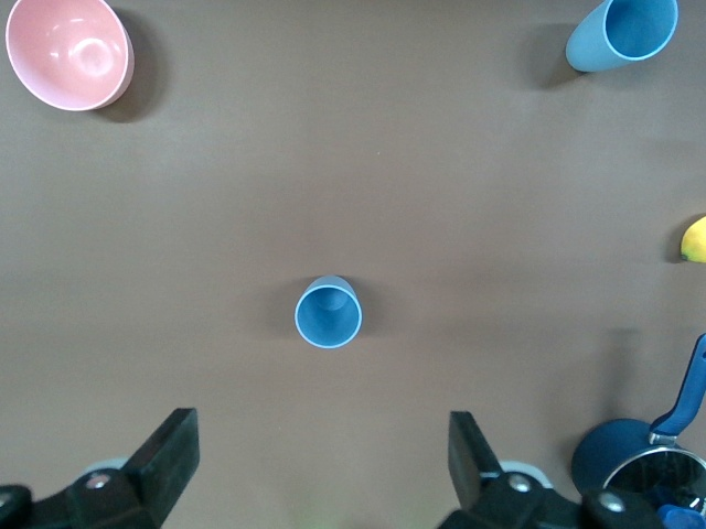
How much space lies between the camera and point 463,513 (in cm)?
8.6

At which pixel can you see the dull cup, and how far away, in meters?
(329,312), 0.601 meters

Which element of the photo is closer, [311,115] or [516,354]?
[311,115]

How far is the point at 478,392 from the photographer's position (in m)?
0.64

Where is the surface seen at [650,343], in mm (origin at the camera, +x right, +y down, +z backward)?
(440, 115, -632)

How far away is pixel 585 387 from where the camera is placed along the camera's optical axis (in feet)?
2.12

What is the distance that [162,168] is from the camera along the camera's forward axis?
1.853 ft

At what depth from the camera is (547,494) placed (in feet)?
0.33

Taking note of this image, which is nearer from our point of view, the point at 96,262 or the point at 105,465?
the point at 96,262

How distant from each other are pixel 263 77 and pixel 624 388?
69.0 centimetres

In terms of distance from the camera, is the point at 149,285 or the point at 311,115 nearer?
the point at 311,115

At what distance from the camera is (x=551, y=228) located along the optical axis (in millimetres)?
592

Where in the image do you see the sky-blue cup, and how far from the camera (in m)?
(623,33), 0.517 m

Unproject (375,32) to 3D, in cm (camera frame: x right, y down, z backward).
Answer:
(2.5, -29.5, -53.4)

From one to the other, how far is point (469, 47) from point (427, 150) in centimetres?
13.7

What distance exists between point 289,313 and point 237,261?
0.338 ft

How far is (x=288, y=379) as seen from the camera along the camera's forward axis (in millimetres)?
634

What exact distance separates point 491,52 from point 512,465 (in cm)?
61.0

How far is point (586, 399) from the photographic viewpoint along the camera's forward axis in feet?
2.13
